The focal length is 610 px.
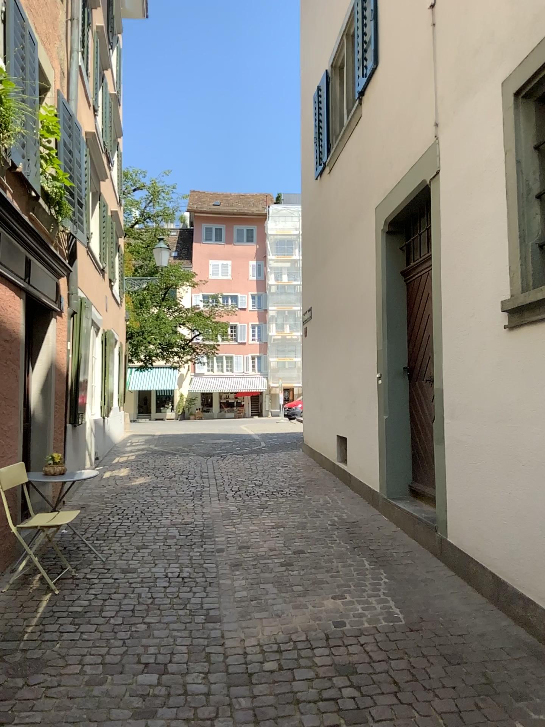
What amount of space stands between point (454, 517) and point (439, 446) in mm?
533

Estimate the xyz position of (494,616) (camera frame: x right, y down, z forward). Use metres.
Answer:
(1.29, 1.50, 3.56)

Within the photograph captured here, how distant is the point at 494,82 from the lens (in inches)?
146

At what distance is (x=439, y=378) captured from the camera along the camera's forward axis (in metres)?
4.59

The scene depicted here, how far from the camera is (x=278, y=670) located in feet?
9.78

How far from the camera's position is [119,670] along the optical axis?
9.69 ft

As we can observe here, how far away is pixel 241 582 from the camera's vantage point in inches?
165

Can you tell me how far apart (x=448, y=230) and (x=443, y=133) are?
2.44 ft

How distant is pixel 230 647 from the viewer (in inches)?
127

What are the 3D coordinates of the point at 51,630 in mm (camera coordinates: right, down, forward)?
(-1242, 1501, 3379)

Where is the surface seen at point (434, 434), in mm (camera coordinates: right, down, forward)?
(1242, 565, 4680)

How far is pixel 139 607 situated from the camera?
12.3 feet

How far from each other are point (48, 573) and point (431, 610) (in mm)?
2636

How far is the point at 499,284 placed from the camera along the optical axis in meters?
3.62

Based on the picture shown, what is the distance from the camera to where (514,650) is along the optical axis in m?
3.12

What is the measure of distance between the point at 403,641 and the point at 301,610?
0.69m
